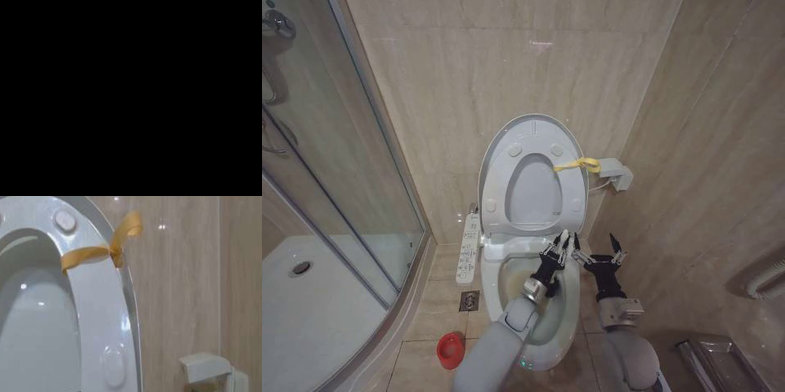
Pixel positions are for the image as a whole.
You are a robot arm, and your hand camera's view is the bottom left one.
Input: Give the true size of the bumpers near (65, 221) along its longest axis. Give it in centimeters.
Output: Approximately 4.2 centimeters.
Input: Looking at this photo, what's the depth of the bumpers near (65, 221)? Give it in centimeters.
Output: I'd estimate 38.5 centimeters.
